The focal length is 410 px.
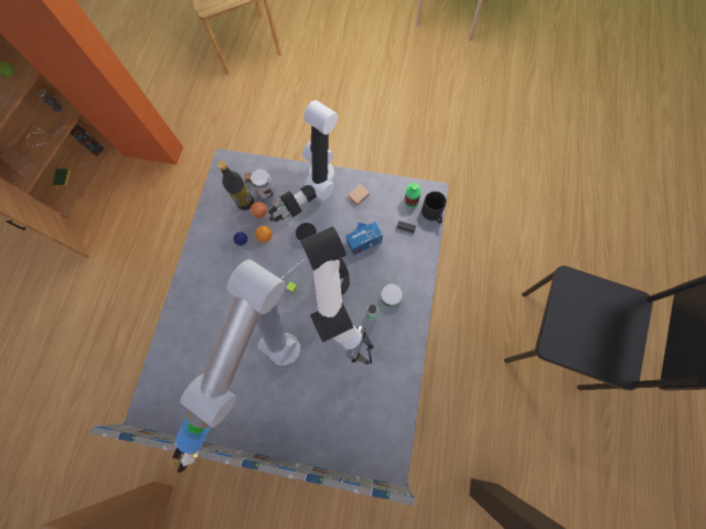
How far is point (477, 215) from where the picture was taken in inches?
95.94

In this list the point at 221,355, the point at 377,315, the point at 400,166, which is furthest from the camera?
the point at 400,166

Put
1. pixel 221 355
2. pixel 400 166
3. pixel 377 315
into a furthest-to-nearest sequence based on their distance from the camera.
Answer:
pixel 400 166
pixel 377 315
pixel 221 355

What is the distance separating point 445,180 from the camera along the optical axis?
8.254ft

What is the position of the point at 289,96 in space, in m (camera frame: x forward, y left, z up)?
(2.749, 0.421, 1.118)

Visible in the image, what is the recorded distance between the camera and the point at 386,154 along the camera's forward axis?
2.585m

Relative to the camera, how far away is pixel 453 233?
7.899 ft

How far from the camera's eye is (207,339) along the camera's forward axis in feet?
5.195

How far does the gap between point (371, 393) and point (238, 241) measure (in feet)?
2.563

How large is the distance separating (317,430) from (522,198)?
1796 millimetres

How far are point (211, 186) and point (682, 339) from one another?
1.929 meters

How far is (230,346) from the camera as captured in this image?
97.4 cm

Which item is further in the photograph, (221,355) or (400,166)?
(400,166)

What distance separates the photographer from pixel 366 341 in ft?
4.728

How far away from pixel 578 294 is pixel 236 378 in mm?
1472

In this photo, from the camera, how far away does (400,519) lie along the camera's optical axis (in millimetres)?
1968

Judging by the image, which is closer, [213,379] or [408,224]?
[213,379]

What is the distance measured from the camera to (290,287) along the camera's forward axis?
1607mm

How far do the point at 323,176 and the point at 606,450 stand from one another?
1.892m

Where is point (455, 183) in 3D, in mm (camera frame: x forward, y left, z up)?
(2507, -618, 491)

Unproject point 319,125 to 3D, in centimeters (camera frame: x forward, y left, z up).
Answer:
(144.1, 11.7, 48.6)

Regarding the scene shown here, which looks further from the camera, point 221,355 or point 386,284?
point 386,284

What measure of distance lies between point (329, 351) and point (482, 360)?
3.315ft
